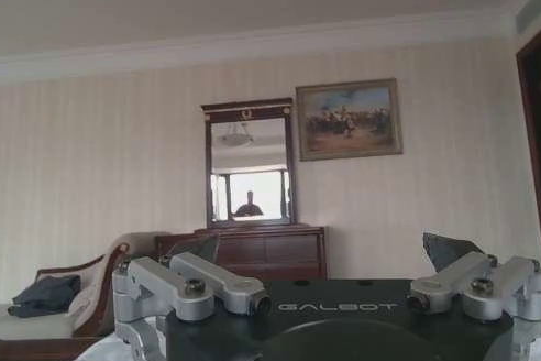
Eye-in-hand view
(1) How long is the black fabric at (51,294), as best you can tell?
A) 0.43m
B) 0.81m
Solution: A
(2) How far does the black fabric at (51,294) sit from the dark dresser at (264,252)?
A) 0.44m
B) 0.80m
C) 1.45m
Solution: C
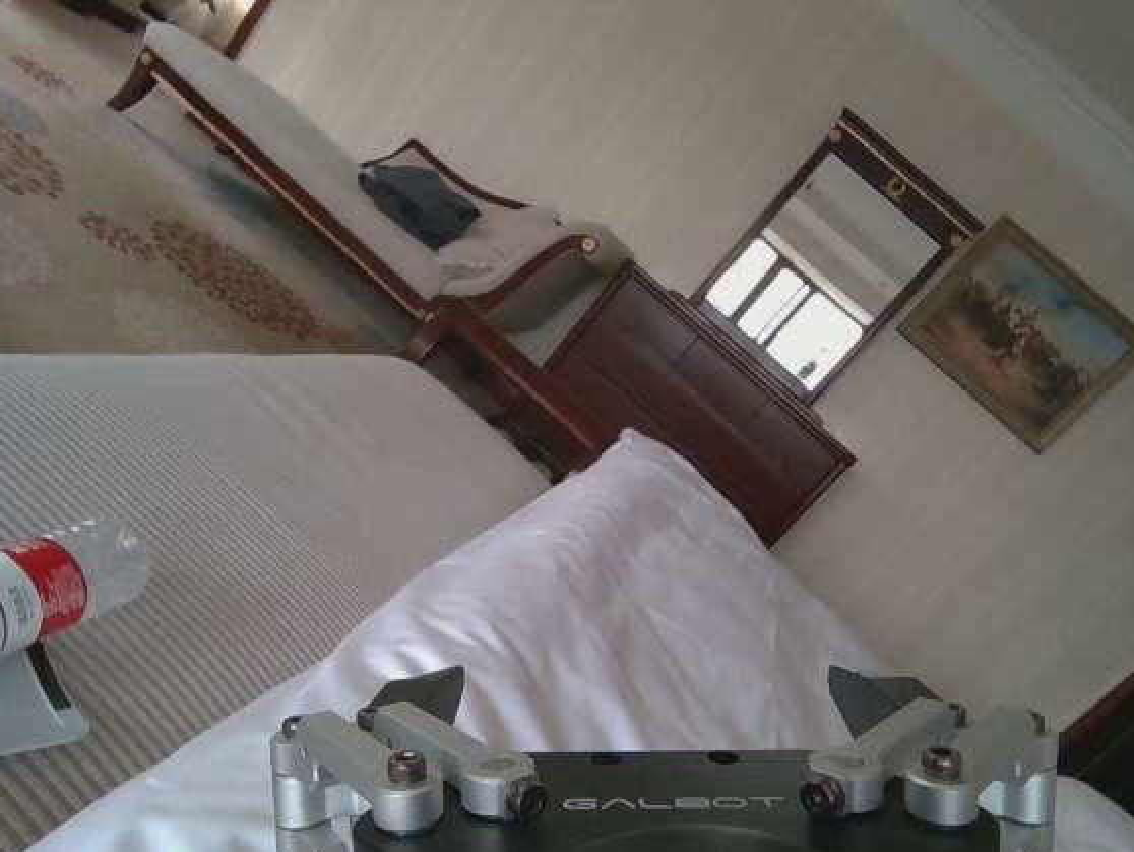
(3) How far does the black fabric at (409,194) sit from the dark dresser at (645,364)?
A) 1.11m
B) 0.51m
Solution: A
